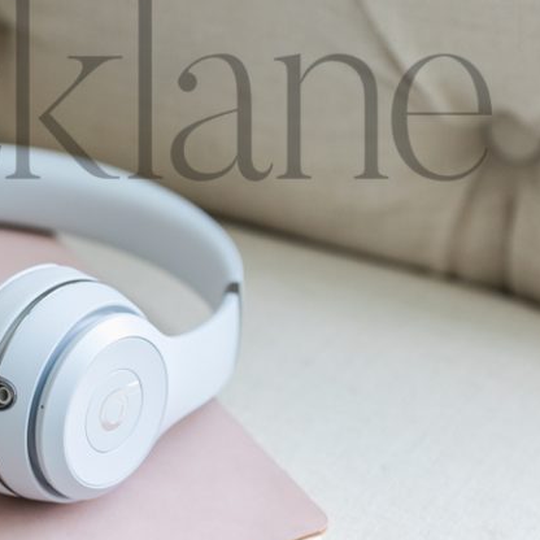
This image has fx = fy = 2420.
- Determine whether the white headphone at 14,351 is positioned at a distance of less than 50 inches from the camera. Write 1 for yes and 0 for no.
- 1
- does the headphone ear cup at 55,388 sit further than 50 inches away from the lens
Write 1 for yes and 0 for no.
- 0
- I need to know if pixel 375,538 is closer than 20 inches to the camera. Write 1 for yes and 0 for no.
- 0
